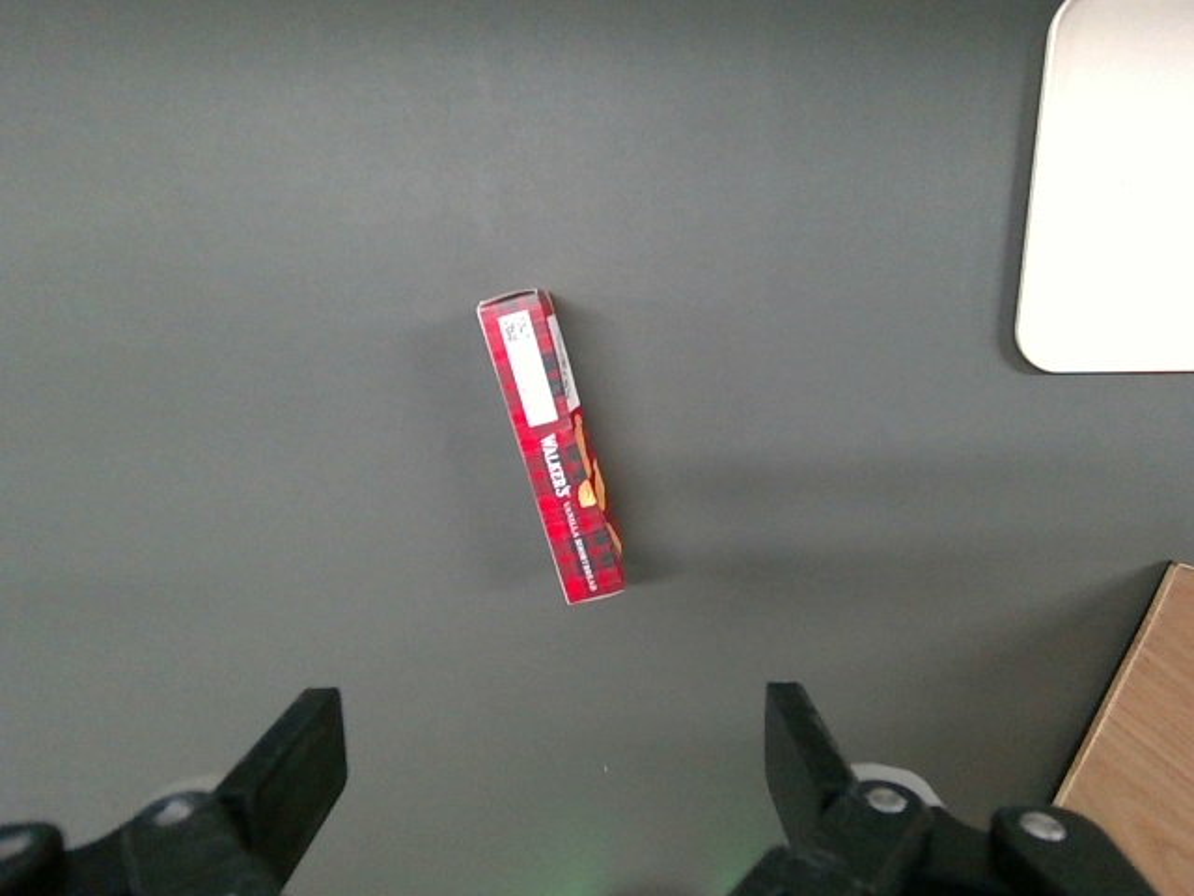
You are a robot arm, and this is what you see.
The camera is 566 mm above the table.
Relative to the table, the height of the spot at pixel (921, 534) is 0 mm.
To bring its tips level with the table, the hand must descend 419 mm.
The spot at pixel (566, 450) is 96 mm above the table.
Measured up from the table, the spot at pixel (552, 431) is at 98 mm.
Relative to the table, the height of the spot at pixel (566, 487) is 96 mm.
